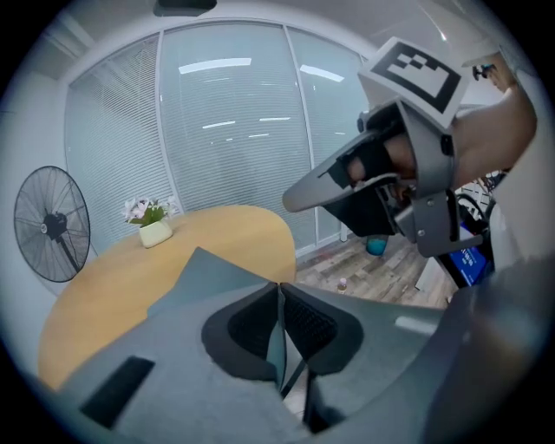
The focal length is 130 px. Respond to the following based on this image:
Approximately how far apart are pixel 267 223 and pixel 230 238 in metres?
0.126

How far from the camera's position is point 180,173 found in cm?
74.6

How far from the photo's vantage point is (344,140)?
1.134m

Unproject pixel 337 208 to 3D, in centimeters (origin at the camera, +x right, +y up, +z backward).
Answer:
(6.4, 1.1, -13.3)

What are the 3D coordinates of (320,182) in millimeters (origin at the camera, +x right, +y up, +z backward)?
(34, 29, -101)

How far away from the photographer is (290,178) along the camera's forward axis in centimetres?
105.6

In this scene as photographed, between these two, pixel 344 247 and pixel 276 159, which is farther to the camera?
pixel 344 247

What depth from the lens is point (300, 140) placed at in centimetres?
98.1

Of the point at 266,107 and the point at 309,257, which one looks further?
the point at 309,257

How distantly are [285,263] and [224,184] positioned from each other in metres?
0.832

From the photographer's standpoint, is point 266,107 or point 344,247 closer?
point 266,107

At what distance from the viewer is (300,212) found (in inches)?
47.12

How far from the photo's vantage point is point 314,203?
11.5 centimetres

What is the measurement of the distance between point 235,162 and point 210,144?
0.710 ft

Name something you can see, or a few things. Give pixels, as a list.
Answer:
- pedestal fan (51, 224)

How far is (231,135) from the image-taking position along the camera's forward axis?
79.5cm

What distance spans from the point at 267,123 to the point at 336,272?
53.60 inches

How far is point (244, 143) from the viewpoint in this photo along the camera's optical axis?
84.6cm
